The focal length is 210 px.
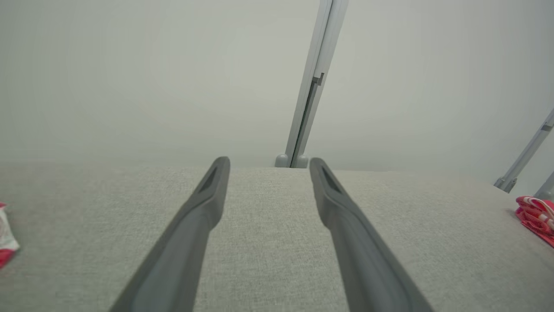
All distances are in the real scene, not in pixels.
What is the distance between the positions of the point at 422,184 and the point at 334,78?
34.2cm

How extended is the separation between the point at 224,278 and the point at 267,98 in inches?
18.36

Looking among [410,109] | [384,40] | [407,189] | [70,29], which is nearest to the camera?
[407,189]

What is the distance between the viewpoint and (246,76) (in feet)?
1.747

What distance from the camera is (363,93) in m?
0.620

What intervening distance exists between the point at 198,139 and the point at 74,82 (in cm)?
30.4

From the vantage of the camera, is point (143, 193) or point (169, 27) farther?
point (169, 27)

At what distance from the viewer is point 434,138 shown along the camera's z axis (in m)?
0.750

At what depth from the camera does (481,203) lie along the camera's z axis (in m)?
0.381

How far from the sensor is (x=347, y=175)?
0.390 m

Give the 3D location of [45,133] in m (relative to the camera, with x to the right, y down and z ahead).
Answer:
(-0.576, -0.042, 0.497)

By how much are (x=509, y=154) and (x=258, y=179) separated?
3.872ft

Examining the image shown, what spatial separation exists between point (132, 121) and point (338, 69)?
558 millimetres

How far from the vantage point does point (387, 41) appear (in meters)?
0.558

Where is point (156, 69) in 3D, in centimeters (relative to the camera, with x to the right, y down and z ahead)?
(-28.0, -18.8, 48.6)

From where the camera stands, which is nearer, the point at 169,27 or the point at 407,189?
the point at 407,189

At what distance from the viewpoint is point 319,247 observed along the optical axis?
22.1cm

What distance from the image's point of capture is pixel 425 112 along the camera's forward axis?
2.263ft

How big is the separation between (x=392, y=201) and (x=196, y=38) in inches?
20.22

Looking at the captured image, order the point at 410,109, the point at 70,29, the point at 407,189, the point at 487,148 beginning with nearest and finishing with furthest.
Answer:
the point at 407,189
the point at 70,29
the point at 410,109
the point at 487,148

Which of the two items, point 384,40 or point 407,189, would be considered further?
point 384,40

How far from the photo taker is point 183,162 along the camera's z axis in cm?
61.0

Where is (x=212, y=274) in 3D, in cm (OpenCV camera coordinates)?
(-5.4, 10.6, 17.7)
